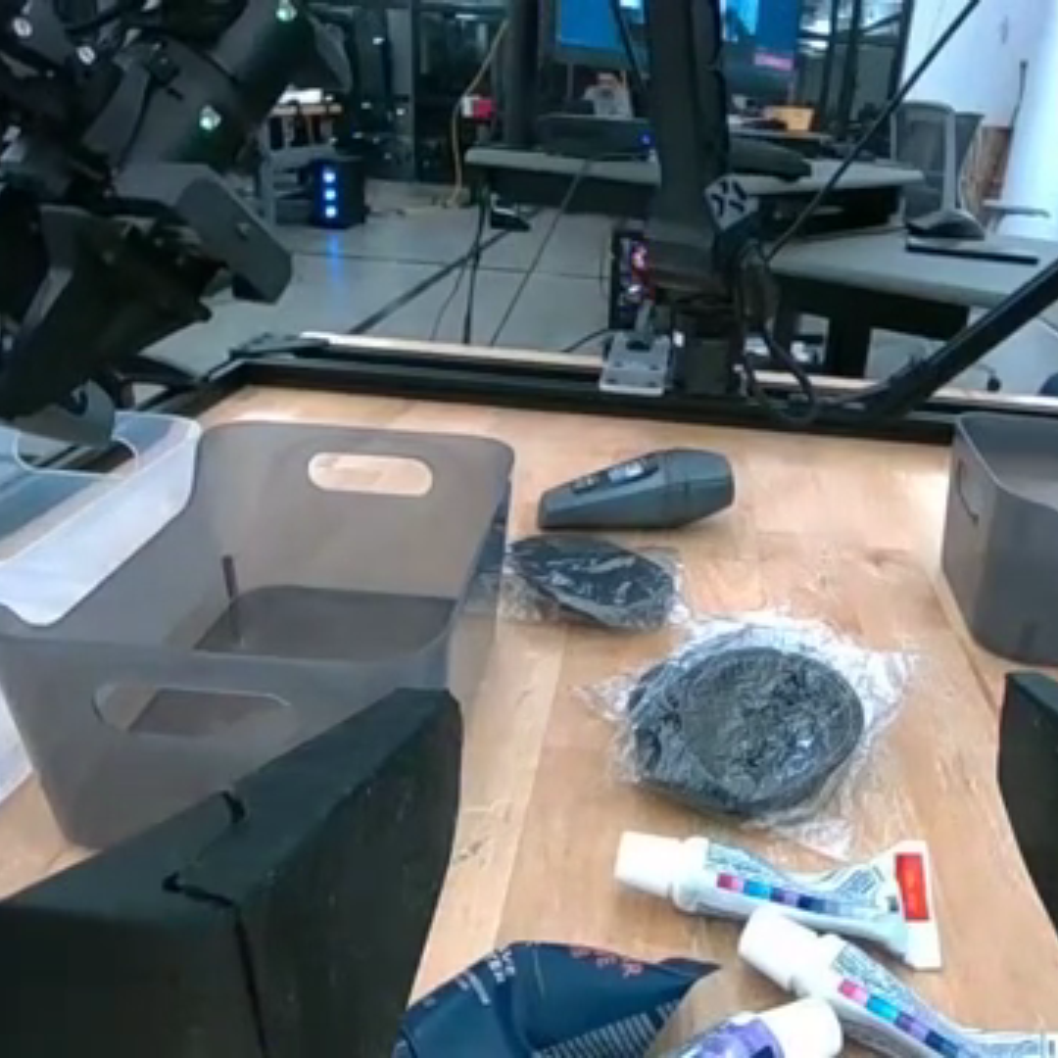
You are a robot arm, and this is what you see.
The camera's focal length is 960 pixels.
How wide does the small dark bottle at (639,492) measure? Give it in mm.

About 41 mm.

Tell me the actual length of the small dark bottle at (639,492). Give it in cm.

About 11.7 cm.

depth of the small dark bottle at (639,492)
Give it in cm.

About 55.7 cm.

